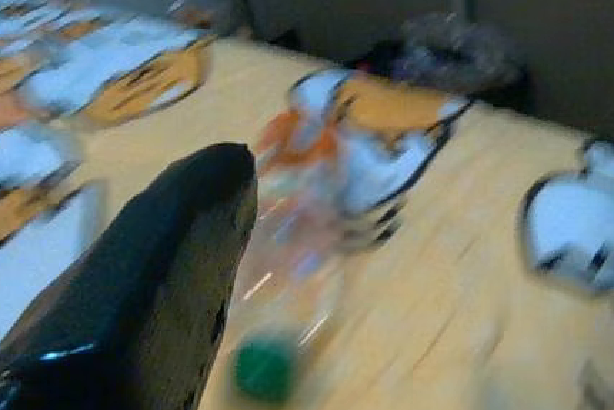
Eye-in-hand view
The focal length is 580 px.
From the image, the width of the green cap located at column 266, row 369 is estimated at 2.5 centimeters.
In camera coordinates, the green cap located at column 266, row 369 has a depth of 22.9 centimeters.
